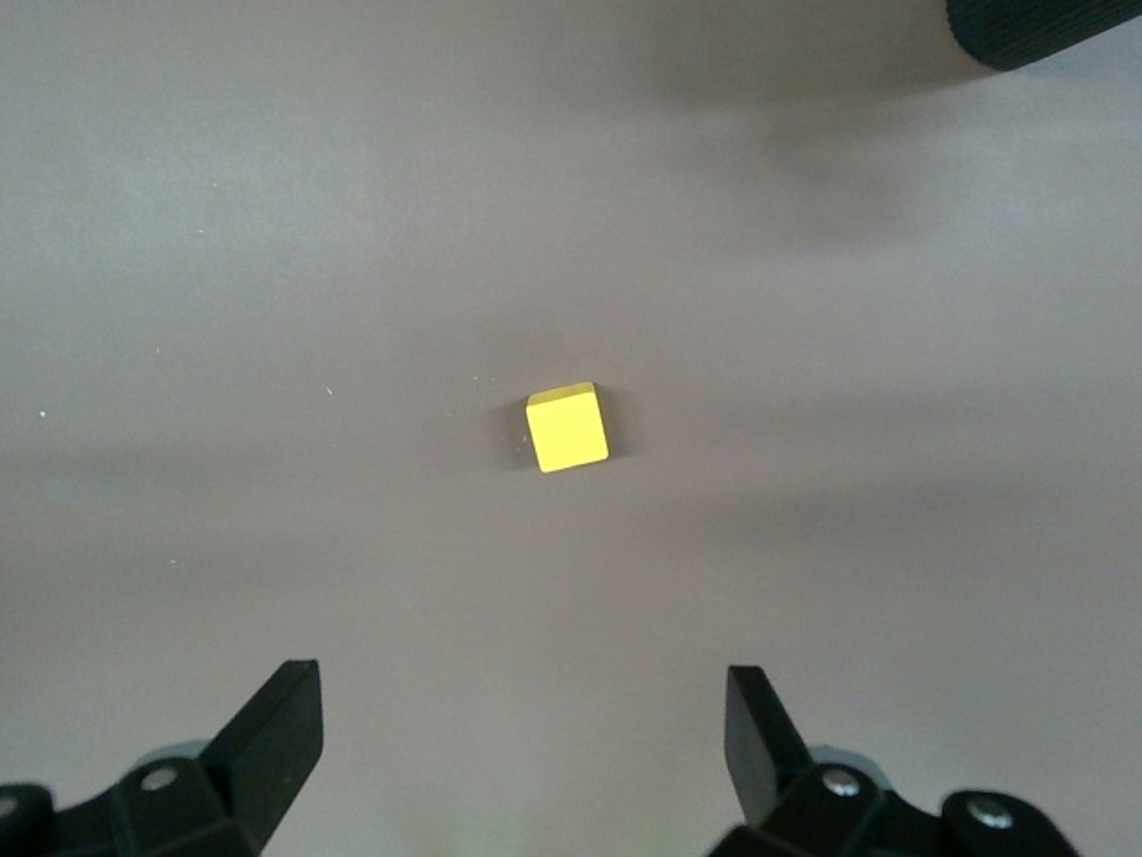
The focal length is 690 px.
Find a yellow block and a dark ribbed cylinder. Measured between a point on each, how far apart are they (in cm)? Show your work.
Yellow block: pixel (564, 418), depth ≈ 47.9 cm
Dark ribbed cylinder: pixel (1009, 34), depth ≈ 42.7 cm
Offset in the image plane ≈ 36.6 cm
Depth offset = 47.9 - 42.7 = 5.2 cm
Distance = sqrt(offset in the image plane^2 + depth offset^2) = sqrt(36.6^2 + 5.2^2) = 37.0 cm
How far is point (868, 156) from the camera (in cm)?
48.8
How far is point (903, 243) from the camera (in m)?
0.502
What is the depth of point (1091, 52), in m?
0.475
